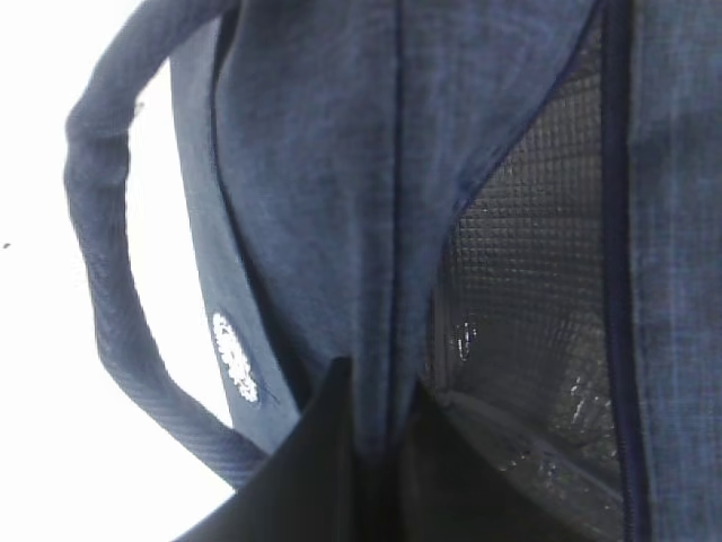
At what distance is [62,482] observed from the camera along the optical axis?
0.29 m

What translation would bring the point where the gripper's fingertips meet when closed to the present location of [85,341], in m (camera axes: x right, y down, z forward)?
(-0.141, 0.013, 0.161)

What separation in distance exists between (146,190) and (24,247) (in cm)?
6.3

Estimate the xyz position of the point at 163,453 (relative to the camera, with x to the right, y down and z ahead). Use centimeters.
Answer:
(-10.5, 10.6, 29.6)

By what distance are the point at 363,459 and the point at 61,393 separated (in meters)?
0.25

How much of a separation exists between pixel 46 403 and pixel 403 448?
10.35 inches

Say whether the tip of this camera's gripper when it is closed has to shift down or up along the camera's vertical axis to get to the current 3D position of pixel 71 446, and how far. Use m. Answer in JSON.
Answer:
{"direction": "down", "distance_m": 0.067}

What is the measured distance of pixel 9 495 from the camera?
0.933 ft

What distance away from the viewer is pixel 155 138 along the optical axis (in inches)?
10.89

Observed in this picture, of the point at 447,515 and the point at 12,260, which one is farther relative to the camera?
the point at 12,260

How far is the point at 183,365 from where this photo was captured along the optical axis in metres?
0.29

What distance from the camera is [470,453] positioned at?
8.2cm

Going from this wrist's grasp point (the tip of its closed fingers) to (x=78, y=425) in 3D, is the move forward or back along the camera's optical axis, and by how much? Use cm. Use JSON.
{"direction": "forward", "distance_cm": 16.6}

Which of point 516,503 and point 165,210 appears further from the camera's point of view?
point 165,210

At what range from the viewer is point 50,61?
0.862 feet

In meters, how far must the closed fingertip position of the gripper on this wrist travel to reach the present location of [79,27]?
0.24

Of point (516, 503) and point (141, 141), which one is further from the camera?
point (141, 141)

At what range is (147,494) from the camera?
29.7 centimetres

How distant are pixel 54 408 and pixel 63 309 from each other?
2.00 inches

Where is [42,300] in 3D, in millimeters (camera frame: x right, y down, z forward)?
(-157, 24, 276)

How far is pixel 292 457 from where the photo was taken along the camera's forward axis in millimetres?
81

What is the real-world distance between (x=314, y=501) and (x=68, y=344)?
25.4cm

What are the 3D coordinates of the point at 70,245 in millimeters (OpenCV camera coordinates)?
(-143, -4, 275)

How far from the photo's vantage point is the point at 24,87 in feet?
0.86

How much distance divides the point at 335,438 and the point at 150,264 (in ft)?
0.73
